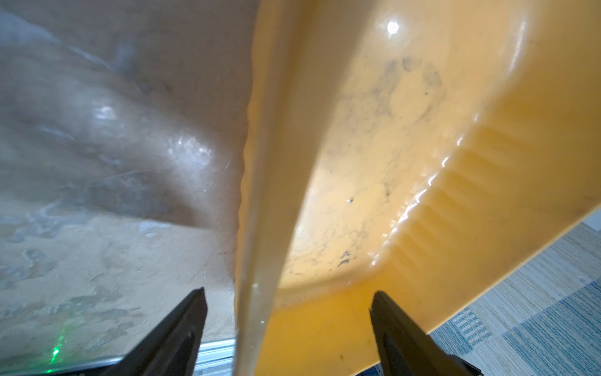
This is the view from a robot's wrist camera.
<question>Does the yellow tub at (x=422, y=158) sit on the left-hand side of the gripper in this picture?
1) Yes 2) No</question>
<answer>2) No</answer>
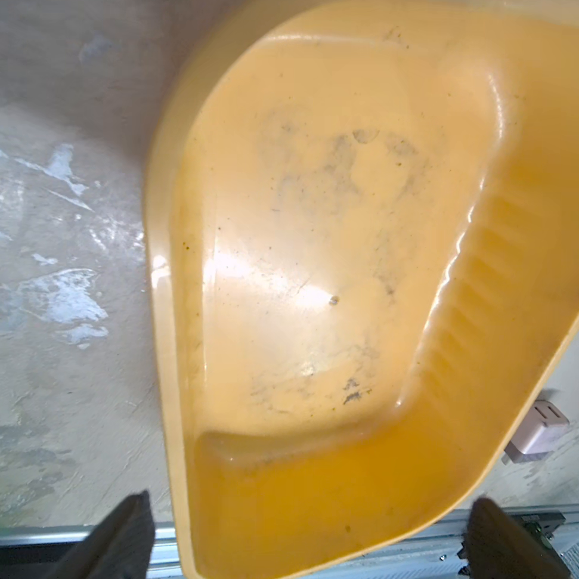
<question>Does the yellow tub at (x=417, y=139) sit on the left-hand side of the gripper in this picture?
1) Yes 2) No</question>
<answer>2) No</answer>
